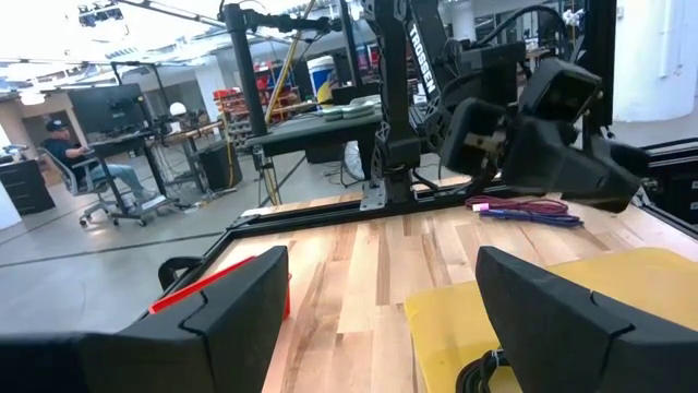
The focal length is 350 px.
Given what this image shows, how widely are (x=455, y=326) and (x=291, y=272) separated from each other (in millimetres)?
280

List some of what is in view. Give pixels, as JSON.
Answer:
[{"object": "bin", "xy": [287, 297]}]

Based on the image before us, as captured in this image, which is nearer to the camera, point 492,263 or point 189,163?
point 492,263

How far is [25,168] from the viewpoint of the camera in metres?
4.45

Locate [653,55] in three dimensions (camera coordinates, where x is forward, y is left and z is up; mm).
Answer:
(3318, -2864, 1372)

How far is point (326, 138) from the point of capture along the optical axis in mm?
967

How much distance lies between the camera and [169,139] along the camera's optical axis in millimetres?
3620

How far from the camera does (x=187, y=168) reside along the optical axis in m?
3.96

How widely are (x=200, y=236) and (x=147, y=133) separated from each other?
4.112 ft

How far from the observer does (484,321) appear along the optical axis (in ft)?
1.25

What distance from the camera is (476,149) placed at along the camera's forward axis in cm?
29.7

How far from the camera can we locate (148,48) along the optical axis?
4.26 meters

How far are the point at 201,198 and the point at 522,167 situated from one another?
4085mm

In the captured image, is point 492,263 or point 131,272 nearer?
point 492,263

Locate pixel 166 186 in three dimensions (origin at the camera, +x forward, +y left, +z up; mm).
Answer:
(3875, 2049, 150)

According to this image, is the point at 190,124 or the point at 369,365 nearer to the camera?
the point at 369,365

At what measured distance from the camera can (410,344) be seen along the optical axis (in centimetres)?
37.3

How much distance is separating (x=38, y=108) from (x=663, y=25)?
699.8 centimetres
